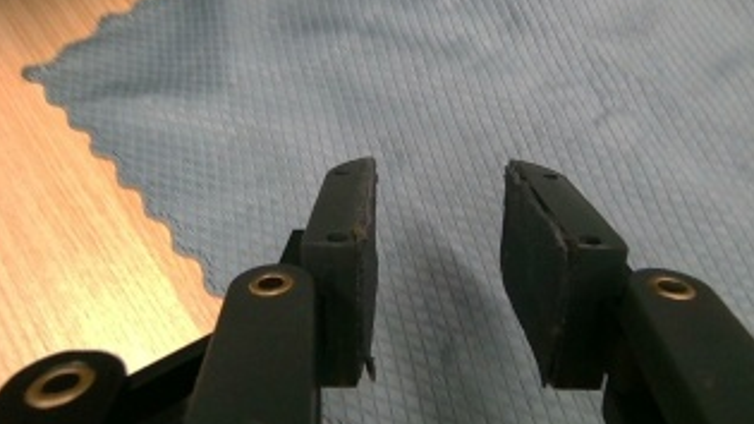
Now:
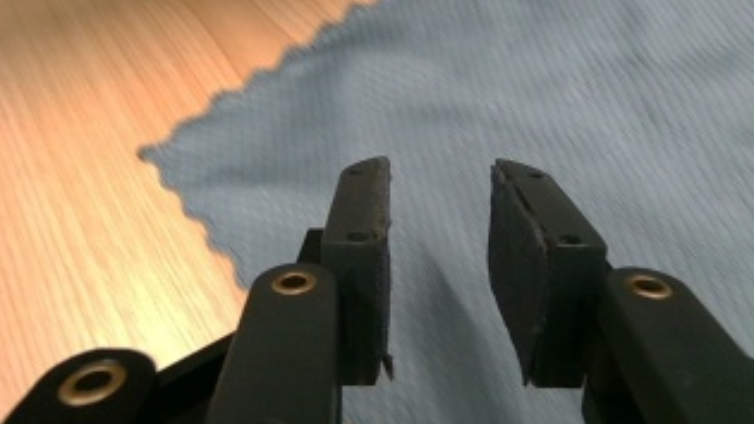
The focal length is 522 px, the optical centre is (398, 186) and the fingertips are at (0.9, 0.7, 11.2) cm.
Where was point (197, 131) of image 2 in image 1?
[83, 52]
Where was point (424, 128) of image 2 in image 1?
[305, 38]
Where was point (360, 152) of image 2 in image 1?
[241, 62]
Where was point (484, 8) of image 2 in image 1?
out of view
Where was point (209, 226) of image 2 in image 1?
[93, 134]
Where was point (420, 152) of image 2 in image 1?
[302, 59]
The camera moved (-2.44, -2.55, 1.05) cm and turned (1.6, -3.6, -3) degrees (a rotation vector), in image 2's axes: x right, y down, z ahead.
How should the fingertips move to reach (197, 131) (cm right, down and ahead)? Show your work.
Same point in image 1: (83, 52)
Lens distortion: small
Corrected for the turn = (83, 52) rotated by (-1.6, 3.6, 3) degrees = (135, 57)
Disparity in y = 57 - 131 = -74 px
Pixels from centre = 57 - 186 = -129 px
Depth = (focal length · move down - pixels from centre · move ahead) / disparity = (522 · (-2.55) - (-129) · 1.05) / (-74) = (-1331.1 - (-135.45)) / (-74) = -1195.65 / (-74) = 16.2 cm
Right of the camera = (x - centre x) · depth / focal length = (197 - 398) · 16.2 / 522 = -6.2 cm
Down from the camera = (y - centre y) · depth / focal length = (131 - 186) · 16.2 / 522 = -1.7 cm
From the fingertips = (right, down, depth) - fingertips = (-6.2, -1.7, 16.2) - (0.9, 0.7, 11.2) = (-7.1, -2.4, 5.0) cm
Between the fingers? no
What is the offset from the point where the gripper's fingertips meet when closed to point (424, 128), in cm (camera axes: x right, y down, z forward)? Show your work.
Same point in image 1: (305, 38)
Lens distortion: small
Corrected for the turn = (305, 38) rotated by (-1.6, 3.6, 3) degrees = (346, 51)
Disparity in x = 346 - 424 = -78 px
Pixels from centre = 346 - 398 = -52 px
Depth = (focal length · move right - pixels from centre · move ahead) / disparity = (522 · (-2.44) - (-52) · 1.05) / (-78) = (-1273.68 - (-54.6)) / (-78) = -1219.08 / (-78) = 15.6 cm
Right of the camera = (x - centre x) · depth / focal length = (424 - 398) · 15.6 / 522 = 0.8 cm
Down from the camera = (y - centre y) · depth / focal length = (128 - 186) · 15.6 / 522 = -1.7 cm
From the fingertips = (right, down, depth) - fingertips = (0.8, -1.7, 15.6) - (0.9, 0.7, 11.2) = (-0.1, -2.4, 4.4) cm
Between the fingers? no
